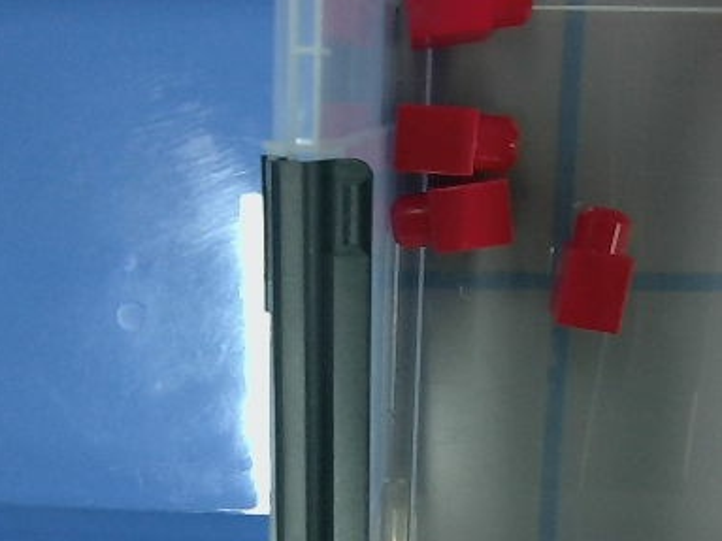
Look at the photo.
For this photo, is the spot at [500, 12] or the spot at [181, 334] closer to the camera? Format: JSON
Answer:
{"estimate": "spot at [500, 12]"}
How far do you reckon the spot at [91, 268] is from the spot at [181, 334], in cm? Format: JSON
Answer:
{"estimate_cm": 5.9}
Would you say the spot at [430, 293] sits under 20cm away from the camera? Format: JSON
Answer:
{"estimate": false}
